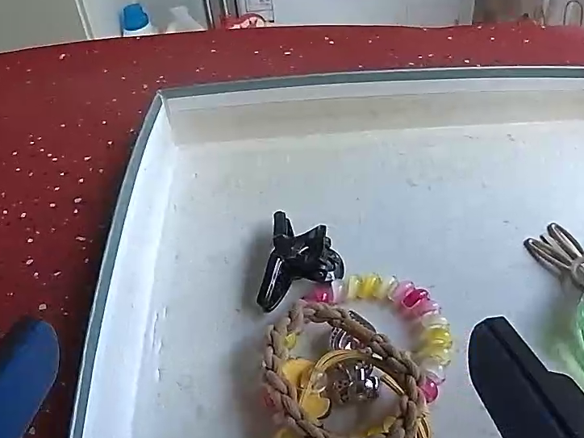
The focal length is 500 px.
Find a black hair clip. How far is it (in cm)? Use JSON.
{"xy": [308, 256], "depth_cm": 18.4}
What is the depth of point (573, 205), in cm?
20.1
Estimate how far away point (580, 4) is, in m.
0.98
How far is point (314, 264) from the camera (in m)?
0.18
